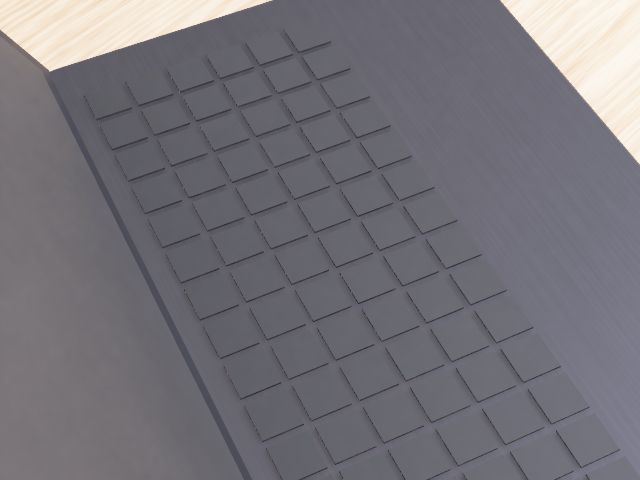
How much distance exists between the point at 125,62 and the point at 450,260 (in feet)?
0.575

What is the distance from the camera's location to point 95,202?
1.588ft

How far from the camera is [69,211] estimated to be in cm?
44.8

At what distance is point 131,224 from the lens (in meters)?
0.503

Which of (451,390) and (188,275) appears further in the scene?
(188,275)

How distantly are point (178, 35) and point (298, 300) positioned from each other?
156mm

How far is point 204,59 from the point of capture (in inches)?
22.06

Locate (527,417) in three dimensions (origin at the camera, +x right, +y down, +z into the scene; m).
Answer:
(0.074, 0.063, 0.449)

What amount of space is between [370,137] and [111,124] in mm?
110

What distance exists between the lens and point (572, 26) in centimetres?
59.3

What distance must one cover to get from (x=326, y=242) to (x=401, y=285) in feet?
0.115

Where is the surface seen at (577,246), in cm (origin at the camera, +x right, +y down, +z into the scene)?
(10.1, 0.3, 49.7)

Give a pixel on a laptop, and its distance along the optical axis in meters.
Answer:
[316, 255], 0.492 meters

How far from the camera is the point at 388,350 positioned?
18.33 inches

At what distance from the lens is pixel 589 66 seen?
22.69 inches

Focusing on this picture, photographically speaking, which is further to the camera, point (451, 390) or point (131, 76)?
point (131, 76)

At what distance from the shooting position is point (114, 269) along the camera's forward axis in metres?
0.450

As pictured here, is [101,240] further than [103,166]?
No
